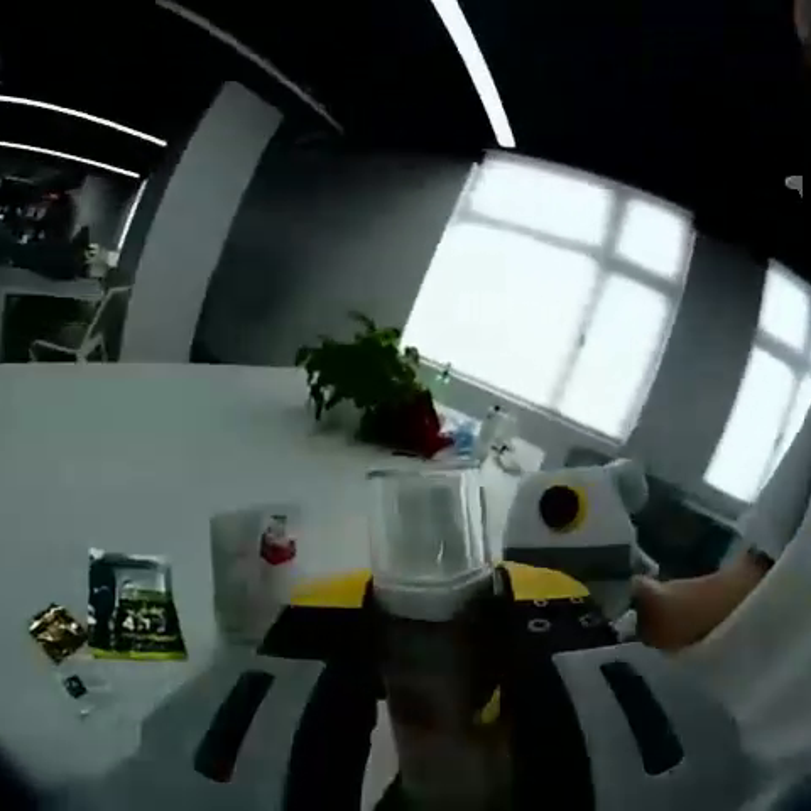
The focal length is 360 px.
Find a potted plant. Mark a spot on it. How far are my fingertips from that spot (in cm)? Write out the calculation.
Where the fingertips would meet: at (426, 543), depth ≈ 12.4 cm
Potted plant: at (367, 372), depth ≈ 100.5 cm
Ahead = object depth - fingertip depth = 100.5 - 12.4 = 88.1 cm
Right of the fingertips ≈ -18.6 cm
Down from the fingertips ≈ -14.5 cm
Total distance = sqrt(ahead^2 + right^2 + down^2) = sqrt(88.1^2 + (-18.6)^2 + (-14.5)^2) = 91.2 cm
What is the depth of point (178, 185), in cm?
174.3
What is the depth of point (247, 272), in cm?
298.8
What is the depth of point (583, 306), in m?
2.23
